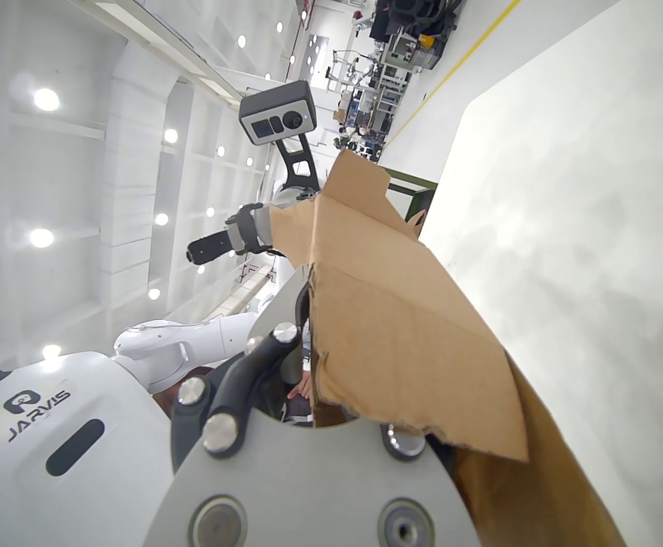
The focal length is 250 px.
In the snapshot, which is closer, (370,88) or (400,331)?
(400,331)

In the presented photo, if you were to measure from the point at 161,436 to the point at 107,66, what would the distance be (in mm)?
5173

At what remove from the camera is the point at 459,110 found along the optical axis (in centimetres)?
186.8

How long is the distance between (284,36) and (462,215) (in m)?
7.389

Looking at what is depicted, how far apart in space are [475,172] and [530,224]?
0.196 meters

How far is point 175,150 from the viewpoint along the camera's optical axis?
4.749 metres

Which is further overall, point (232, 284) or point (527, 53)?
point (232, 284)

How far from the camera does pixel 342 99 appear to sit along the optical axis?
4937 millimetres

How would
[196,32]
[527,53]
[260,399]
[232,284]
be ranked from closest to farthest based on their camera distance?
1. [260,399]
2. [527,53]
3. [196,32]
4. [232,284]

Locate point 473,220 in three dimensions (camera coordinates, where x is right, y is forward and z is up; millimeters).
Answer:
(251, 408, 66)

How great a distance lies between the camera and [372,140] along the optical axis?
4.944m

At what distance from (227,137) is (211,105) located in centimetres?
82.5

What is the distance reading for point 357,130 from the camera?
510.1 cm

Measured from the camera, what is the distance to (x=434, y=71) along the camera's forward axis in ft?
9.152

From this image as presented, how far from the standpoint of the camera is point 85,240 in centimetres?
390.3

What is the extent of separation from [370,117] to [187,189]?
4.072 m

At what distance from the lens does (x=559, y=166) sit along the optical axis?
25.7cm

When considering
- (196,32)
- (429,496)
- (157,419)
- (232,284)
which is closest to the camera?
(429,496)

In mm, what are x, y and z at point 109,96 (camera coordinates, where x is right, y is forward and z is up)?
(-3294, 3493, 2492)

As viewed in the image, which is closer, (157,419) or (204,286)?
(157,419)

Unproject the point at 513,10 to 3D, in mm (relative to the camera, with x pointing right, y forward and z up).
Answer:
(1171, 1336, 1542)

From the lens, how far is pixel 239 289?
708.9 centimetres

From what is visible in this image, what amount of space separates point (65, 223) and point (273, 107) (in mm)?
5257
